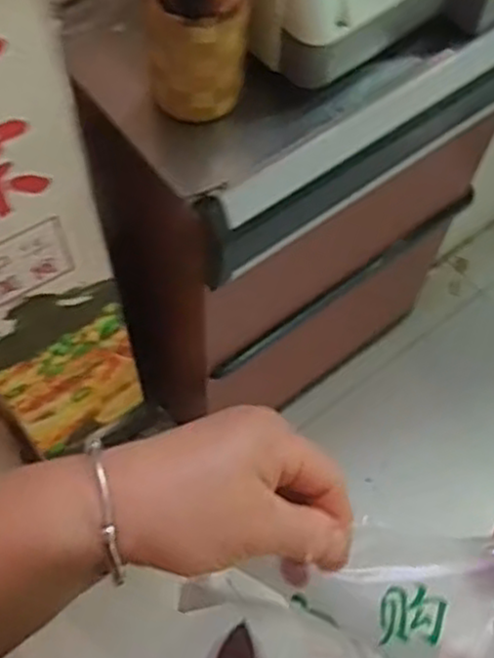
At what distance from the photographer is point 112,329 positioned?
1043mm

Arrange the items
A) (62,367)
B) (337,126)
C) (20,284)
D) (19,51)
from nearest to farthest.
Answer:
(19,51) < (337,126) < (20,284) < (62,367)

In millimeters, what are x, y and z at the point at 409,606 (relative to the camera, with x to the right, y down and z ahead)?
(76, 129, 356)

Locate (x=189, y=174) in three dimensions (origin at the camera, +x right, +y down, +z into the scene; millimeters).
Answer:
(-61, -165, 781)

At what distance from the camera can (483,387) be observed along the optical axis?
61.45 inches

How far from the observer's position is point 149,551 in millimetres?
321

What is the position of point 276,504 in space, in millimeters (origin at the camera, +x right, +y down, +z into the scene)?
(13, 78, 334)

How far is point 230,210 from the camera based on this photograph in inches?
27.85

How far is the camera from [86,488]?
1.042 feet

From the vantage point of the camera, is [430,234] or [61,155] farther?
[430,234]

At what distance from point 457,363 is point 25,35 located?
3.942ft

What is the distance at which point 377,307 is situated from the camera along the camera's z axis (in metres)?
1.425

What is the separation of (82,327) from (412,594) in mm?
722

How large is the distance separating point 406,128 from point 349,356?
710 mm

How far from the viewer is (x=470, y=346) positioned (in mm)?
1582

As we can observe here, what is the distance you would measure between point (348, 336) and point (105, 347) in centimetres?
52.4

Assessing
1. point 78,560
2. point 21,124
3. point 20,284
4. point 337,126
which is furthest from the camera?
point 20,284

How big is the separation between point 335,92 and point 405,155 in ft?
0.370

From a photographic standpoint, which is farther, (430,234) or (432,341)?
(432,341)

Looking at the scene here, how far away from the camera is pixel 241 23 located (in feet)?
2.211

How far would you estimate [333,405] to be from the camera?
4.867ft

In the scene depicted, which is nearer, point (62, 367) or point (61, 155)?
point (61, 155)

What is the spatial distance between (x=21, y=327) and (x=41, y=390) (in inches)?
7.07
